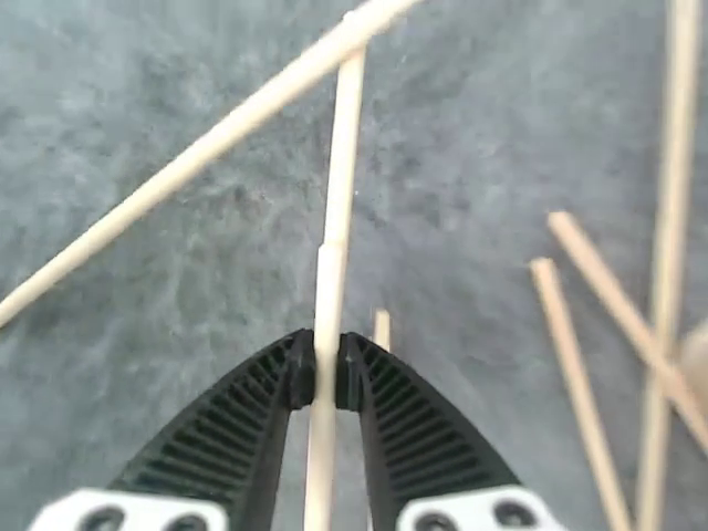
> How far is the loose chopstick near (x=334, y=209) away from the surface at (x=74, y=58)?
3.5 inches
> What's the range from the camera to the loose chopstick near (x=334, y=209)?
5.9 inches
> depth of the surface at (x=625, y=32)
5.8 inches
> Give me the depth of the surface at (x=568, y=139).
6.0 inches
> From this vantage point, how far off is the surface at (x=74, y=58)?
5.9 inches
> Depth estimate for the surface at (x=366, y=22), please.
5.7 inches
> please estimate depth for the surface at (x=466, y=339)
6.4 inches
